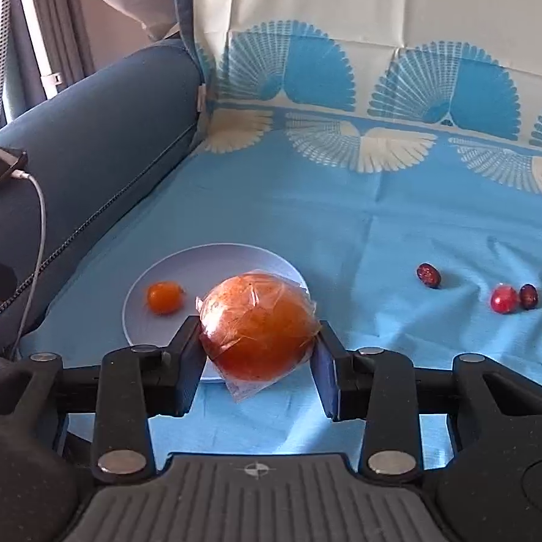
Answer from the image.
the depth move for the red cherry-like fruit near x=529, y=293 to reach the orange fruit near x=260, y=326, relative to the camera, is closer
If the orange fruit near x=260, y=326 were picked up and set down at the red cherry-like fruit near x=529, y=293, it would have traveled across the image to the right.
